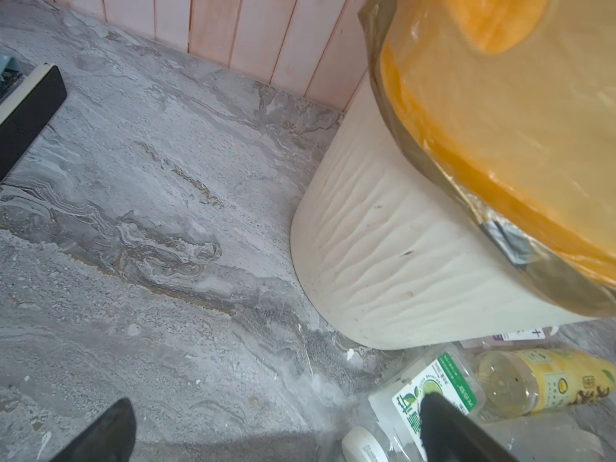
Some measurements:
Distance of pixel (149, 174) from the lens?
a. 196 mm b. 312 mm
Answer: b.
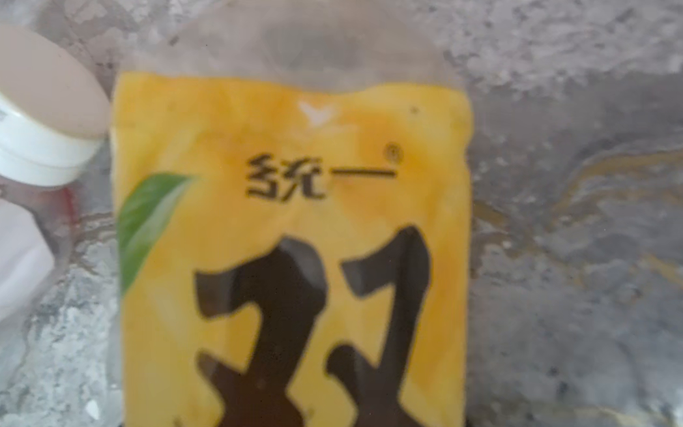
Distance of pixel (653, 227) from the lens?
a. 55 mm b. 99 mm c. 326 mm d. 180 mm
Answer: b.
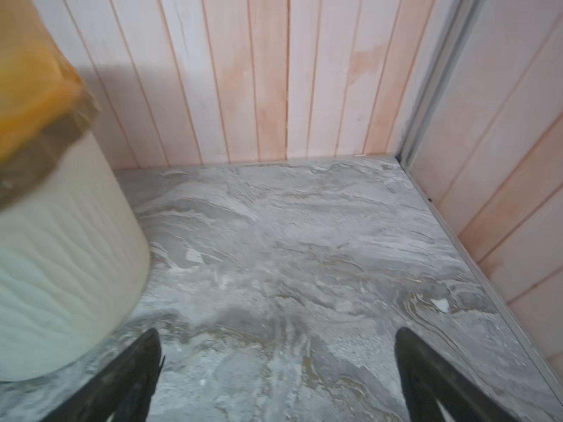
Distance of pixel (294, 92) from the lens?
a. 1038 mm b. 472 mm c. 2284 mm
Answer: b.
